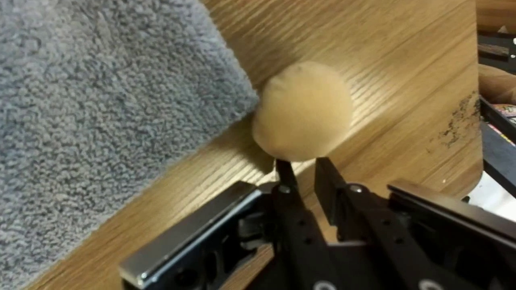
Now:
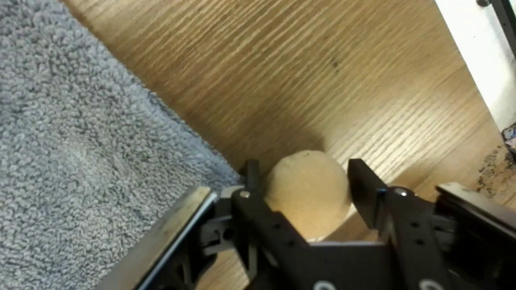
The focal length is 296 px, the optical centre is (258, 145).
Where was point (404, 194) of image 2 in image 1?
on the gripper
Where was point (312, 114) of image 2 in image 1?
[326, 17]
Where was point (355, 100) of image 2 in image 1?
[372, 11]
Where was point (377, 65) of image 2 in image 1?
out of view
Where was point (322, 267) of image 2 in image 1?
on the gripper
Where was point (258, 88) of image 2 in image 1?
out of view
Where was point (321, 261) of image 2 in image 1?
on the gripper
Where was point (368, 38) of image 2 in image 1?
out of view
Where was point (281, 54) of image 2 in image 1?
out of view
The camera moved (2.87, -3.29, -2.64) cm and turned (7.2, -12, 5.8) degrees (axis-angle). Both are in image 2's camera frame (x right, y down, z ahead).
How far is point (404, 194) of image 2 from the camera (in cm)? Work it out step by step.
Same point in image 1: it moves with the camera, so can't triangulate
Depth: about 12.6 cm
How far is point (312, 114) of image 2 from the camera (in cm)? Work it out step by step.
Same point in image 1: (326, 17)
Lens distortion: small
With the camera's turn undone = (326, 17) rotated by (-7.2, 12, -5.8) degrees = (378, 43)
Disparity in y = 43 - 114 = -71 px
Pixels from centre = 43 - 145 = -102 px
Depth = (focal length * move down - pixels from centre * move ahead) / disparity = (296 * (-3.29) - (-102) * (-2.64)) / (-71) = (-973.84 - 269.28) / (-71) = -1243.12 / (-71) = 17.5 cm
